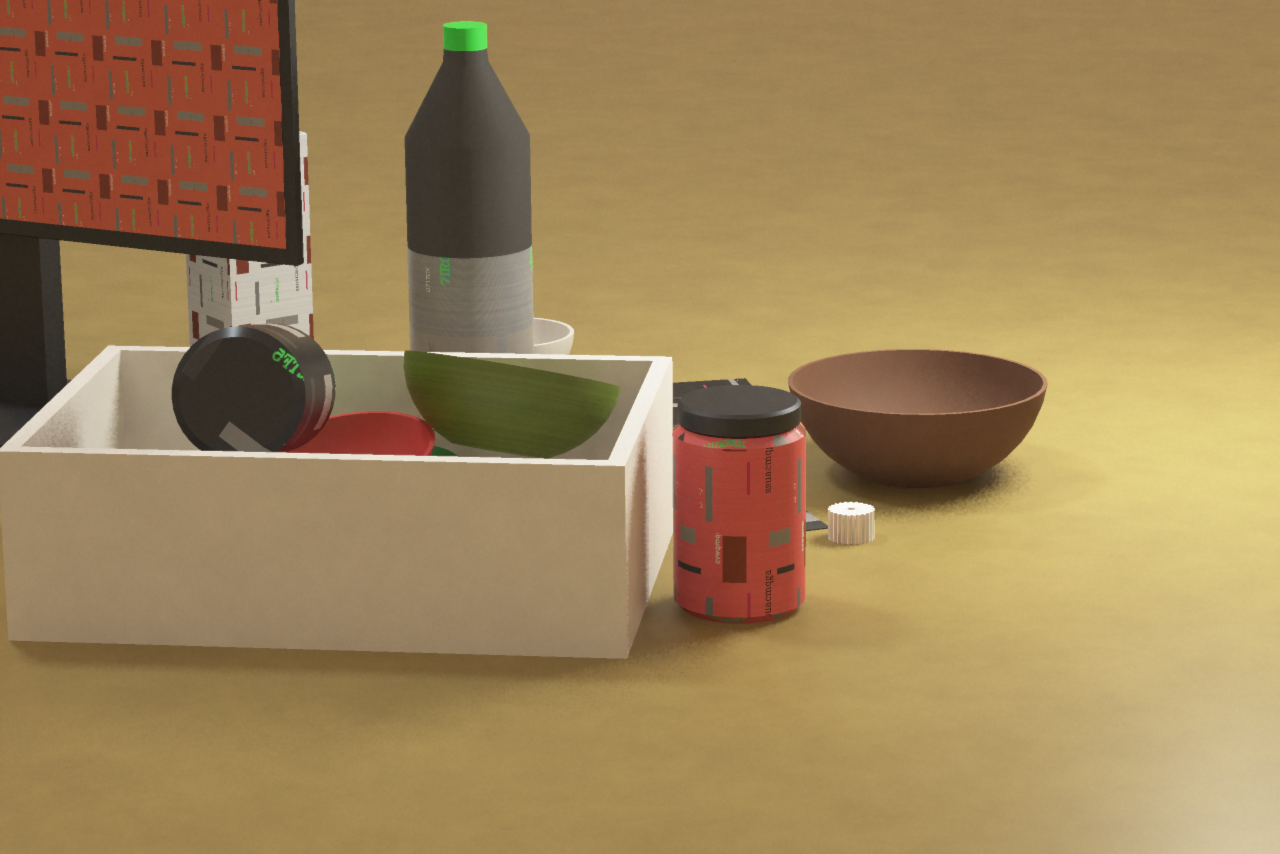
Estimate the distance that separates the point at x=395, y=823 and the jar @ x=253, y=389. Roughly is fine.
About 0.4 m.
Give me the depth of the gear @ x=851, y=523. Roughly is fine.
About 2.4 m.
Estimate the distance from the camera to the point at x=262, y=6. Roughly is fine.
About 2.5 m.
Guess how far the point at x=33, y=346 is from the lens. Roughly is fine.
About 2.7 m.
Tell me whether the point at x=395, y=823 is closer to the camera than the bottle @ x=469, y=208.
Yep.
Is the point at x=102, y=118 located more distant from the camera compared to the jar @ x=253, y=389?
Yep.
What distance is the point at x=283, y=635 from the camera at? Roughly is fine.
About 2.2 m.
